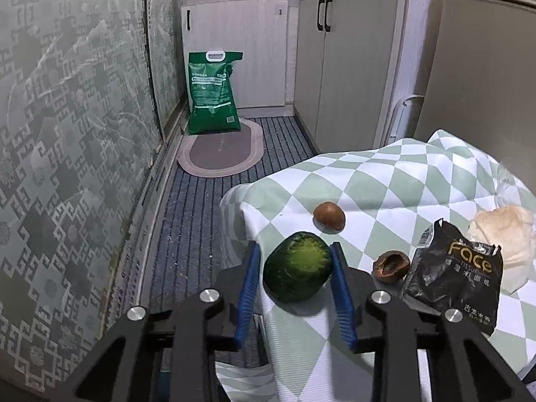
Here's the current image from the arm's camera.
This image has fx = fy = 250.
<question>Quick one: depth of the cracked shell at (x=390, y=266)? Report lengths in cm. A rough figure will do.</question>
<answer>Roughly 13 centimeters</answer>
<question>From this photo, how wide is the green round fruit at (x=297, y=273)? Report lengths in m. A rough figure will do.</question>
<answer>Roughly 0.04 meters</answer>
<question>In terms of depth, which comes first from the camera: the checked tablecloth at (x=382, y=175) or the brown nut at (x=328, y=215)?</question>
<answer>The brown nut</answer>
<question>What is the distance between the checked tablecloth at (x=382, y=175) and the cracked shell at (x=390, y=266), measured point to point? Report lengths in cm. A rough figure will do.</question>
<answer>Roughly 8 centimeters</answer>
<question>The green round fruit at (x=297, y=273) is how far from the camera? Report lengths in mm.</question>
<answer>Roughly 101 millimeters</answer>
